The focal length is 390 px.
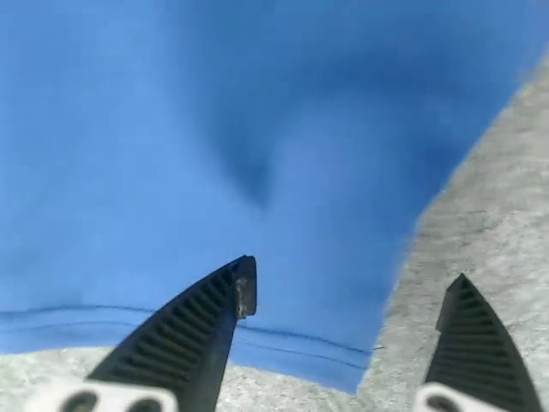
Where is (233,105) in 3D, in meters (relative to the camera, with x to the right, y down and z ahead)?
(-0.018, -0.036, 0.139)

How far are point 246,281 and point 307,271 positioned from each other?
57 millimetres

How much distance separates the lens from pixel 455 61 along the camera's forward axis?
0.421 feet

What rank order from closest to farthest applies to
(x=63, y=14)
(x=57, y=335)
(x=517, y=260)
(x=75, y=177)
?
(x=63, y=14), (x=75, y=177), (x=517, y=260), (x=57, y=335)

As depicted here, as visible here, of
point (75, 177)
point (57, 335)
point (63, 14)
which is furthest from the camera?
point (57, 335)

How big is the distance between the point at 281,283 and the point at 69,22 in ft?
0.420

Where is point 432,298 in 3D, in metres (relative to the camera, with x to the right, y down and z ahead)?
(0.069, 0.042, 0.179)

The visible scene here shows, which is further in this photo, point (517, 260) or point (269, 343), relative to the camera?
point (269, 343)

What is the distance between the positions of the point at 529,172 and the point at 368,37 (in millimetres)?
81

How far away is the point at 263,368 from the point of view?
203 millimetres

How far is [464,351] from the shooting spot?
88 millimetres

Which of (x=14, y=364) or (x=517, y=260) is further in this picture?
(x=14, y=364)

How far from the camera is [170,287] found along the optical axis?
17.8 cm

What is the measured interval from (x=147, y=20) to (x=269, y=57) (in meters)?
0.041

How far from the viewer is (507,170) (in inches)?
5.79

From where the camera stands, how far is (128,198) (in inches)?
5.97

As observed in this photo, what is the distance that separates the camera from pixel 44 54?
13.1 centimetres

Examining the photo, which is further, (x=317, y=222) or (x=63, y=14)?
(x=317, y=222)

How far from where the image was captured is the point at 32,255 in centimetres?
16.4

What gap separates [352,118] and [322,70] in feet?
0.065

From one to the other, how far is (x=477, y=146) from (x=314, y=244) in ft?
0.239

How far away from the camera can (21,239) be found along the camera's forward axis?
0.161 metres

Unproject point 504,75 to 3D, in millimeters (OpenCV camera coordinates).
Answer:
(74, -44, 130)
